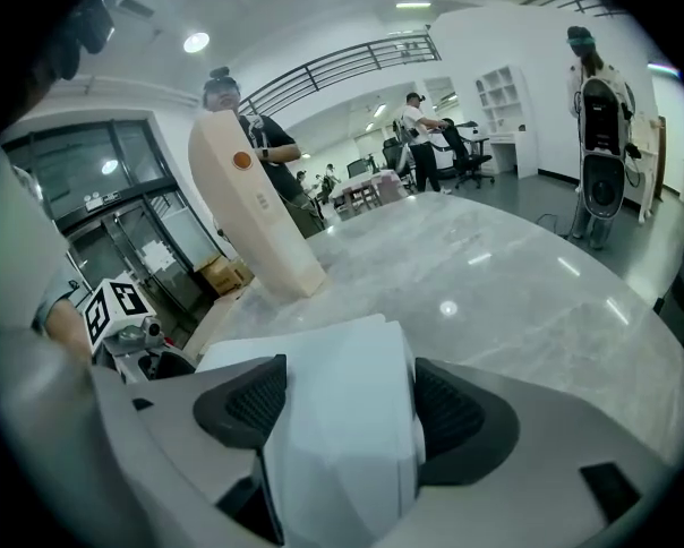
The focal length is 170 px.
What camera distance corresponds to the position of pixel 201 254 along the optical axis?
9.409 ft

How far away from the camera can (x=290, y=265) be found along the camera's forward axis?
0.884 ft

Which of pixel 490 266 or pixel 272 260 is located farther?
pixel 272 260

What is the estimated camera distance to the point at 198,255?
2814 mm

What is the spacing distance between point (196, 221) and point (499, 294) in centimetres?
444.2

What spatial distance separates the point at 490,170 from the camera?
225.7cm

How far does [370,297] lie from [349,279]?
0.07 metres

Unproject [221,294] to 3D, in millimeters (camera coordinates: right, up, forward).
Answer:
(-2319, -398, 2899)

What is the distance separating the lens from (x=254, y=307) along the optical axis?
0.38m

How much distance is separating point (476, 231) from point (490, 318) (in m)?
0.18

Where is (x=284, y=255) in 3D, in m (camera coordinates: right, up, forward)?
(-0.090, 0.029, 0.260)

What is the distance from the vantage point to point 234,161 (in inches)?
7.38

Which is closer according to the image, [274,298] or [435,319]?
[435,319]

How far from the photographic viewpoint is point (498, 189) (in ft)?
5.80

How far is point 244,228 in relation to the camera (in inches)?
10.42

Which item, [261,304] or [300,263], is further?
[261,304]

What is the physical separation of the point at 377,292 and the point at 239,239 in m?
0.29

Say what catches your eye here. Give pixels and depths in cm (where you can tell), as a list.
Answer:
- white box [334, 437]
- peach box [255, 211]: 21.9 cm
